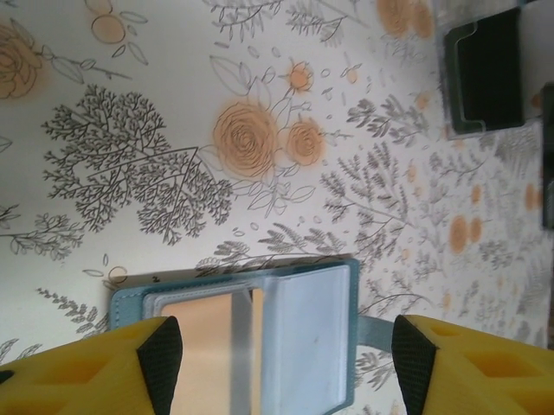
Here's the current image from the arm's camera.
Distance from the spot at column 42, row 61 to the spot at column 160, row 378 in millimeters? Digits only.
121
how far is it the spot at column 39, row 127 to the spot at column 304, row 317
Give it in millimeters. Digits only.
158
What's the depth to the spot at column 304, row 317 in millimeters? Digits only.
197
Work out whether the spot at column 112, row 19 or the spot at column 458, row 298 is the more distant one.
spot at column 458, row 298
Which one's nearer, the spot at column 160, row 378 or the spot at column 17, row 314?
spot at column 160, row 378
Please tell me the depth of the spot at column 39, row 127 as seen from the camera. Give it in millimeters. Digits only.
125
What's the camera depth reading for the spot at column 42, row 61 in millimeters? Digits only.
124
